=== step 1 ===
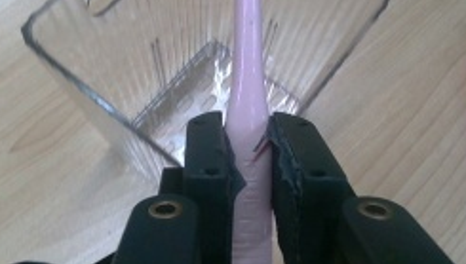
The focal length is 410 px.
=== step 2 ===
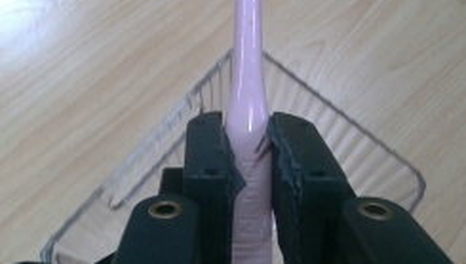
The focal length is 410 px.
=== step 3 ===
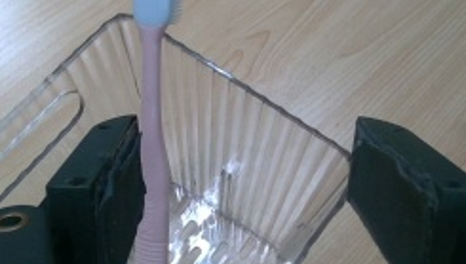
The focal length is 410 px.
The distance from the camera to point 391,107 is 258 mm.
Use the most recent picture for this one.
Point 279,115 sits 122 mm from the camera.
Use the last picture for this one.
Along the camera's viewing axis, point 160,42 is 128 mm out.
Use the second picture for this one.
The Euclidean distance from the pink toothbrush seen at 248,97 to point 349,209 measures 45 mm.
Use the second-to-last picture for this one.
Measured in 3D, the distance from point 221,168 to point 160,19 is 249 mm.
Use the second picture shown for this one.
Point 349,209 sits 78 mm from the camera.
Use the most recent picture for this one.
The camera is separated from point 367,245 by 214 mm.
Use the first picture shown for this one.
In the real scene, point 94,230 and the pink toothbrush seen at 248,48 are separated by 160 mm, point to point.
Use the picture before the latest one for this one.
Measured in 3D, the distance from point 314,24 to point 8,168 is 237 mm.
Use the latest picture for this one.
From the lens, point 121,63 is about 151 mm away.
